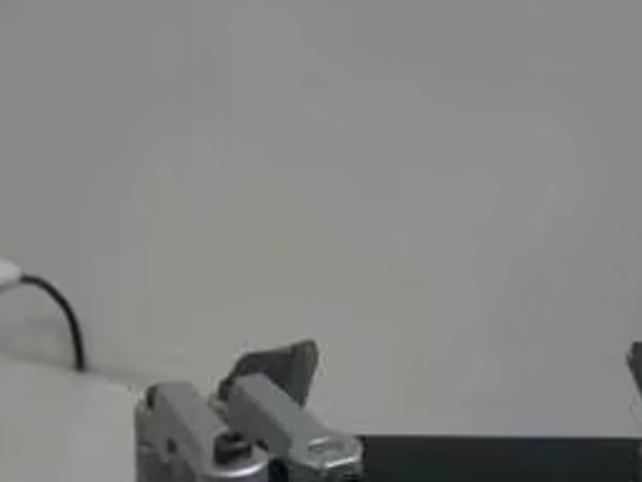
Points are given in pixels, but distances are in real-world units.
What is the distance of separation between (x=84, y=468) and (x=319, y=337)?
0.187 metres

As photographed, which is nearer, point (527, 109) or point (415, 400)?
point (527, 109)

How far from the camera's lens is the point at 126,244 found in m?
0.708

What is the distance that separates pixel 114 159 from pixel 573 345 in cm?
39.4

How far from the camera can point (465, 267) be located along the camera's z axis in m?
0.611

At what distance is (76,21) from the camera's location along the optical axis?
0.684 meters

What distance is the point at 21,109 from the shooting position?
0.717 metres

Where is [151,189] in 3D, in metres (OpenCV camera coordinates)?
(-0.134, -0.043, 0.690)

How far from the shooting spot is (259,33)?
63.3cm

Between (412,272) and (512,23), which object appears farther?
(412,272)

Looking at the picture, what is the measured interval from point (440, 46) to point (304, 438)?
0.471 metres

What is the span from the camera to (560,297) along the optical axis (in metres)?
0.590

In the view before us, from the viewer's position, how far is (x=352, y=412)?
666 mm

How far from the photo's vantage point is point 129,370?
73.0 cm

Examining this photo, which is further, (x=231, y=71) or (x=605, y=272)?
(x=231, y=71)

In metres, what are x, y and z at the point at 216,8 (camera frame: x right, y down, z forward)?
(-0.079, -0.180, 0.641)

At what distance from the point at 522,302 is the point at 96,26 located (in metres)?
0.403

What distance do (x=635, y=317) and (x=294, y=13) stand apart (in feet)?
1.111

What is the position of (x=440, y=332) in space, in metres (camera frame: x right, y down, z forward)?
(0.092, 0.069, 0.628)

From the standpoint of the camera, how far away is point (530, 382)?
61.1 centimetres

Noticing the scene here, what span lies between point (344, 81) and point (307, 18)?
0.056m
